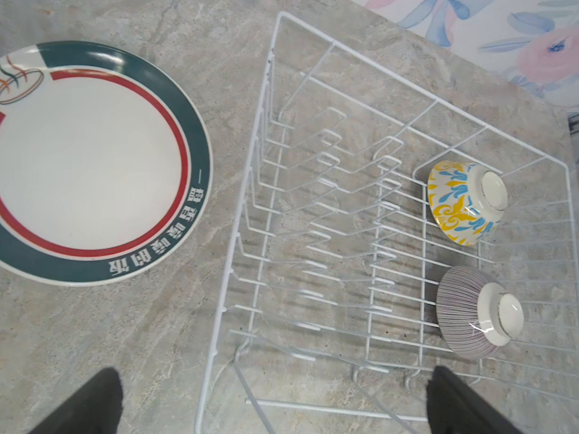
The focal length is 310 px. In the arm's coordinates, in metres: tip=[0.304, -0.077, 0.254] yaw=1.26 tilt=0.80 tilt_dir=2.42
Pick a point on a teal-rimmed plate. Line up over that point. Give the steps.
Teal-rimmed plate: at (77, 159)
Spot straight below the gripper: (178, 321)
Error right in the image ≈ -0.098 m
Error up in the image ≈ 0.133 m
Image right, in the arm's axes = (cos(yaw), sin(yaw)) = (cos(1.26), sin(1.26)) = (0.306, 0.952)
Image up, in the arm's axes = (-sin(yaw), cos(yaw)) = (-0.952, 0.306)
Move = error right · image right + error up · image up = -0.098 · (0.306, 0.952) + 0.133 · (-0.952, 0.306) = (-0.157, -0.053) m
Goal = tip + move = (0.304, -0.077) + (-0.157, -0.053) = (0.147, -0.130) m
Length of the move = √((-0.157)² + (-0.053)²) = 0.166 m
Lined up already (within 0.02 m)? 0.166 ≥ 0.02, so no
